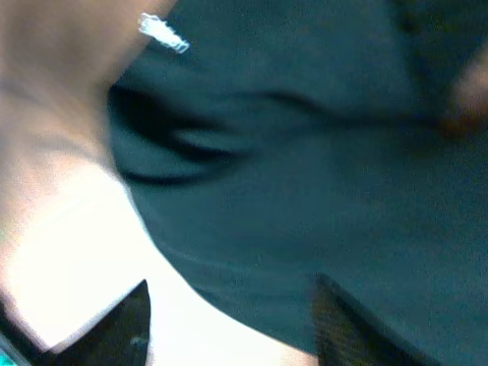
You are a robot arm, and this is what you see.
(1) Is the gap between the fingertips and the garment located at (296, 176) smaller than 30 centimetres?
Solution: yep
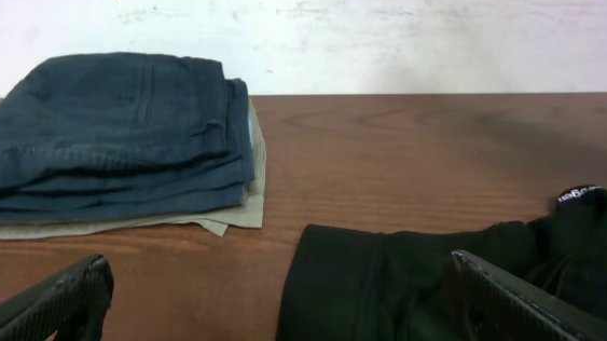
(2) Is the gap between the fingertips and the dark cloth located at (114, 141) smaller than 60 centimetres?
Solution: yep
